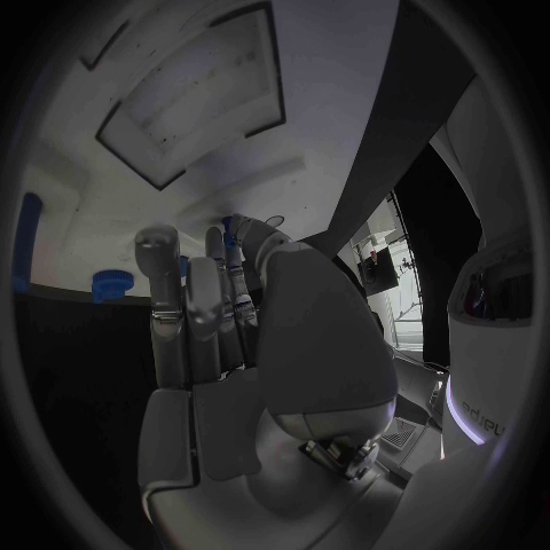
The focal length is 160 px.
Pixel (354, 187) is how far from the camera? 151mm
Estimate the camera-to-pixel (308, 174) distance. 114mm
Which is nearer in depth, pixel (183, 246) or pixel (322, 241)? pixel (183, 246)
